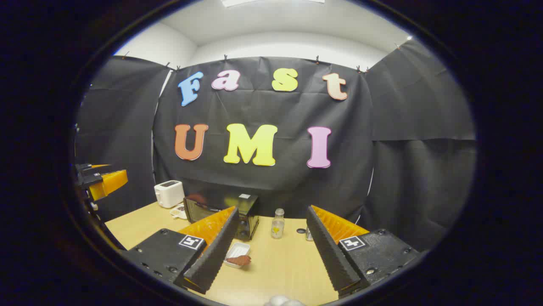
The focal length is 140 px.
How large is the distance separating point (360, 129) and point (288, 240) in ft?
3.116

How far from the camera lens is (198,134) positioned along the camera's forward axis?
35.97 inches

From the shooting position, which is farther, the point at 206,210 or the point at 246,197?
the point at 246,197

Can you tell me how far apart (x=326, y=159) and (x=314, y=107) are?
16.36 inches

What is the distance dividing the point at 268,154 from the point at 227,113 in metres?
0.458

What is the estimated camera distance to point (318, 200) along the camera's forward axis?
880 millimetres

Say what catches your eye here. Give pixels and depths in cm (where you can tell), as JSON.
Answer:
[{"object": "small clear bottle", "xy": [278, 224]}, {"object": "small white tray", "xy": [236, 254], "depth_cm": 43.0}]

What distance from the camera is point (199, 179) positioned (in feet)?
3.066

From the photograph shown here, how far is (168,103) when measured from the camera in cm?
88.0

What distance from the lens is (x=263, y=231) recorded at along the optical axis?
0.637 metres

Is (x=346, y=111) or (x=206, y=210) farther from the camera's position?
(x=346, y=111)

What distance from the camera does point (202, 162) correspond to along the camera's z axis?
3.039 feet

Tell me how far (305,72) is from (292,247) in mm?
1325

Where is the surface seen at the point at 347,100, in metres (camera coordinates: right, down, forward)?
(0.573, -0.487, 0.835)

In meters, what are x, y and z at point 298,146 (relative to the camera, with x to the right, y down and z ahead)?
(0.178, -0.076, 0.884)

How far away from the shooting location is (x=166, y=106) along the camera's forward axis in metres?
0.882

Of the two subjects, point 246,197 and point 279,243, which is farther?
point 246,197

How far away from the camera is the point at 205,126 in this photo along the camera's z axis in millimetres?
908
